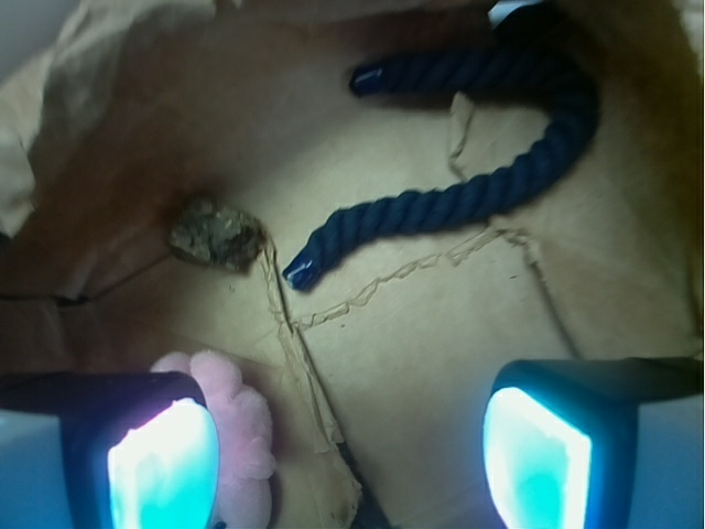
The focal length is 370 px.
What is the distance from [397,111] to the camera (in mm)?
168

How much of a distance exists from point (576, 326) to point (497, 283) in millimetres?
36

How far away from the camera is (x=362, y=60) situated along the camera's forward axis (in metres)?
0.156

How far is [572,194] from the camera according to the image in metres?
0.154

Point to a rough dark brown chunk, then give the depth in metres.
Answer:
[216,230], 0.150 metres

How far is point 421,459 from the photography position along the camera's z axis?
0.148 meters

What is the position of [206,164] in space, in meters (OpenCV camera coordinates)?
(-0.059, -0.048, 0.164)

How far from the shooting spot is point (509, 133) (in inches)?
6.25

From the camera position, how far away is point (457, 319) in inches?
6.15

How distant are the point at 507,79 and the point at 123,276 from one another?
0.629ft

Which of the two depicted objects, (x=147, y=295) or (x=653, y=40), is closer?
(x=653, y=40)

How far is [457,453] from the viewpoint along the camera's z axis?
147 mm

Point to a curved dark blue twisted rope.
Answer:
[486,186]

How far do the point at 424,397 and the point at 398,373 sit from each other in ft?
0.048

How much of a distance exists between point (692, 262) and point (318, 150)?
0.552 ft

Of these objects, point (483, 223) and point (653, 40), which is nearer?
point (653, 40)

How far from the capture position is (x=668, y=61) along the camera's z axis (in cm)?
10.7

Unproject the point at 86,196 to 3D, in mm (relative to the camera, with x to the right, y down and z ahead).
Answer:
(-93, -27, 131)
